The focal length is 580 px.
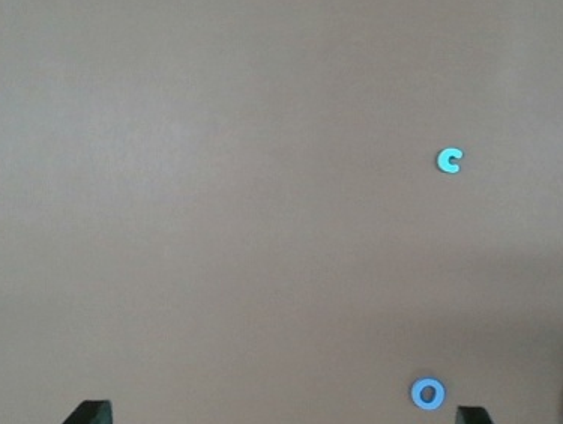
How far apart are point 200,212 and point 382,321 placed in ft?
0.714

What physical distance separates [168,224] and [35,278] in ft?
0.488

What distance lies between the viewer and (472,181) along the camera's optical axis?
0.587 meters

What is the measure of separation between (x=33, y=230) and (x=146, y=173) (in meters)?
0.130

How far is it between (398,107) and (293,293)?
0.219 meters

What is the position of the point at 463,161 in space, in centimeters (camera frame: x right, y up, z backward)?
(18.7, 5.2, -58.7)

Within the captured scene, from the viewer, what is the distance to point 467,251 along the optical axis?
23.25 inches

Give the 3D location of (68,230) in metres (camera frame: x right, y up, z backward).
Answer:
(-0.217, -0.019, -0.610)

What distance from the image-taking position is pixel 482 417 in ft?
0.443

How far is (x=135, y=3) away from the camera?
59.7 centimetres

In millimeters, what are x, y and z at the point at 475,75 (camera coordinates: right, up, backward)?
(198, 139, -583)

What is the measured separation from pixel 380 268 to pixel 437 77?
0.204 m

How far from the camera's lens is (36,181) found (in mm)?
610

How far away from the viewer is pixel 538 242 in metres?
0.587

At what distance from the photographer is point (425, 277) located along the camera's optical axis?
59.4cm

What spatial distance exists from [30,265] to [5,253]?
0.094ft

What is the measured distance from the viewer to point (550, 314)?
1.932 ft

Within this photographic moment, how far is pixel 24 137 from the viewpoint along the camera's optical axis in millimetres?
608
